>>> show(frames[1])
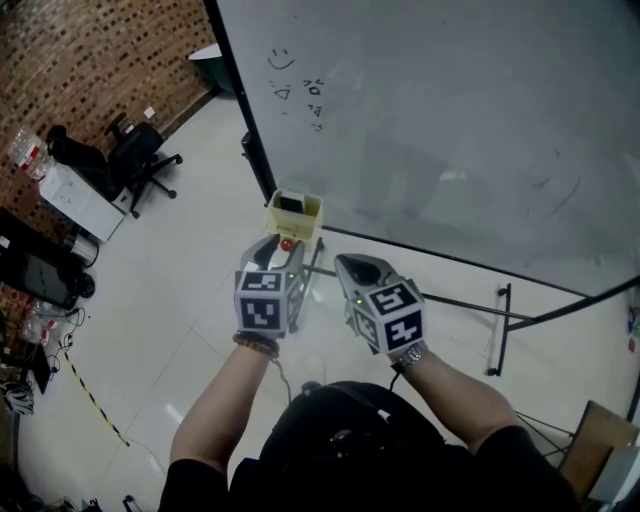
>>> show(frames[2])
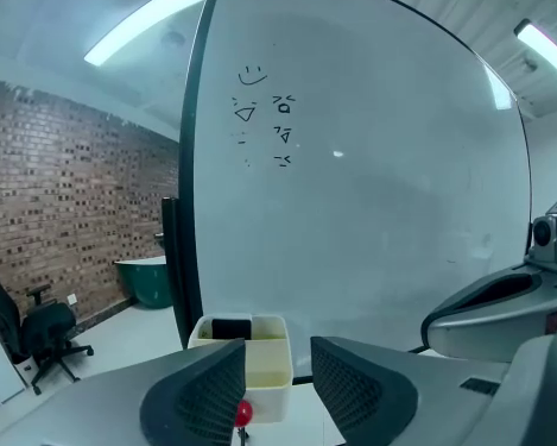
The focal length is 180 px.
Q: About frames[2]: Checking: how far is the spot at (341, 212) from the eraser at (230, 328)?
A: Close to 22.0 centimetres.
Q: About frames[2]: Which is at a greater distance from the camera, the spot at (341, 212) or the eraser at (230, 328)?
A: My answer is the spot at (341, 212).
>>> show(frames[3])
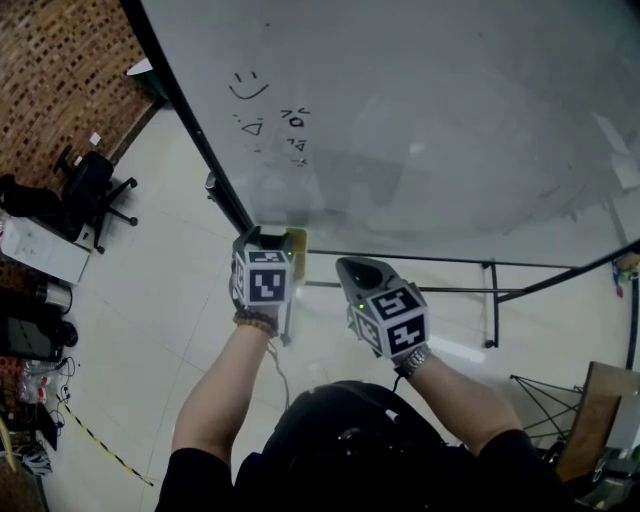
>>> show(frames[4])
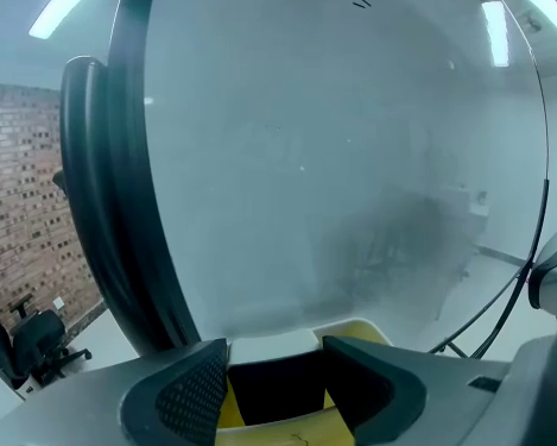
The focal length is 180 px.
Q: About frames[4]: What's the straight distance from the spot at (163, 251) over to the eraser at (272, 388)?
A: It comes to 9.1 centimetres.
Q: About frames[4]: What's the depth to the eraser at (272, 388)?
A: About 7.1 centimetres from the camera.
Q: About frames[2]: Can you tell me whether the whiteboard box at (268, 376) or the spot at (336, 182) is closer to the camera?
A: Looks like the whiteboard box at (268, 376).
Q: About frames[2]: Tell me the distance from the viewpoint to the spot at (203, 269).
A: 22.9 centimetres, roughly.
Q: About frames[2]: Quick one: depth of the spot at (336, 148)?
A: About 24.3 centimetres.
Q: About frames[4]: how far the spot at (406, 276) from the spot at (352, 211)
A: The distance is about 7.9 centimetres.
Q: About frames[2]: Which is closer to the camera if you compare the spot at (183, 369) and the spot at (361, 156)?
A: Should be the spot at (183, 369).
